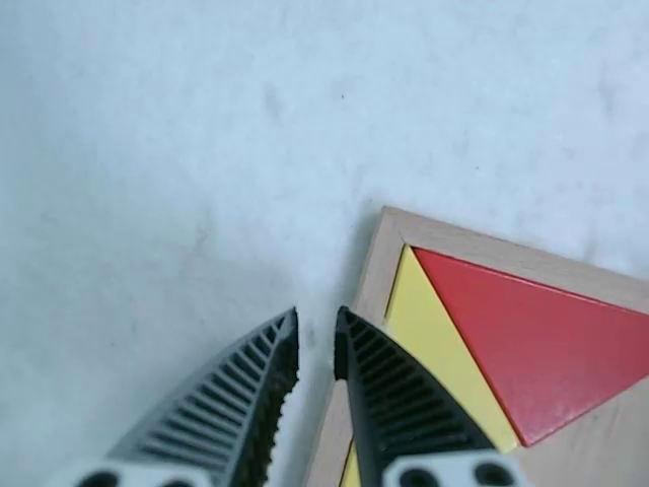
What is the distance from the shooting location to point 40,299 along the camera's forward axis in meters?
0.141

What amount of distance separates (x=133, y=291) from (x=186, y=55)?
0.253ft

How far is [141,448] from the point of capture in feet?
0.262

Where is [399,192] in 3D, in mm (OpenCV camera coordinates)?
(24, -17, 148)

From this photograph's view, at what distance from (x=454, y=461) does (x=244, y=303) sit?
0.083 metres

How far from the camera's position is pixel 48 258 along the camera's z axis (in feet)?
0.466

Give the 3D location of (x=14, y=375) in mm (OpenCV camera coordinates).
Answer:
(-94, 40, 139)

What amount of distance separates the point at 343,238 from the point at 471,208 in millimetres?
43

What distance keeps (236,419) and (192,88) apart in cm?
10.5

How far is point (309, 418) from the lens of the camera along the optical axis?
14.3 cm

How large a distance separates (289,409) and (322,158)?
80 millimetres

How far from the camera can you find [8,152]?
14.3 cm

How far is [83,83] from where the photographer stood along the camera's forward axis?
146 mm

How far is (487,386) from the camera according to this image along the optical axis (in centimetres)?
13.7

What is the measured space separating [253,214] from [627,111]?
0.423ft

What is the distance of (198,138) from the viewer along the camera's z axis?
0.146 m

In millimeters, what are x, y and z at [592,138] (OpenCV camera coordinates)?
(89, -35, 152)

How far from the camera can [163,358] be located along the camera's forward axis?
0.142 m
